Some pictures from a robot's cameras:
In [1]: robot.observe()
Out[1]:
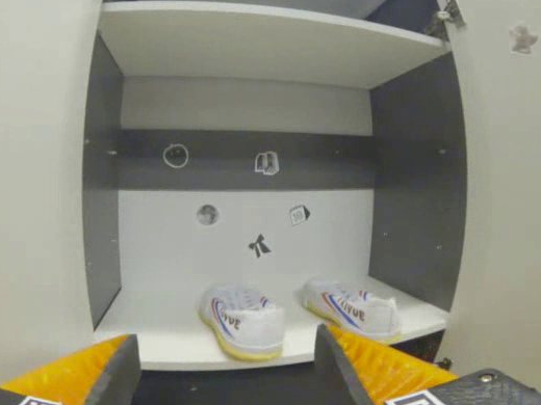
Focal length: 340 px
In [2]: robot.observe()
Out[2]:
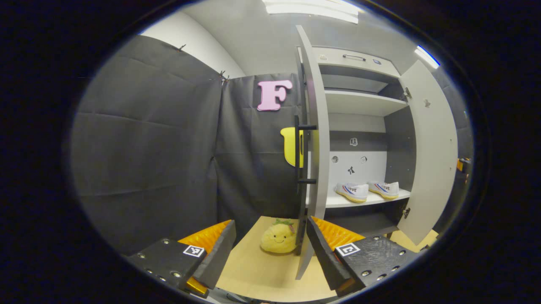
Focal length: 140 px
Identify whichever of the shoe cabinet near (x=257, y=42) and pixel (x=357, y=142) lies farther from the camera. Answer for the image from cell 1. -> pixel (x=357, y=142)
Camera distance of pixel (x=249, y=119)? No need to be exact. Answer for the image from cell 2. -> 824 mm
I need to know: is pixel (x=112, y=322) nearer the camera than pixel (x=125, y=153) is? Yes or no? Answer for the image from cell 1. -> yes
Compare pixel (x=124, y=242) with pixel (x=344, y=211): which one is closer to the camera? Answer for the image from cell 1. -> pixel (x=124, y=242)
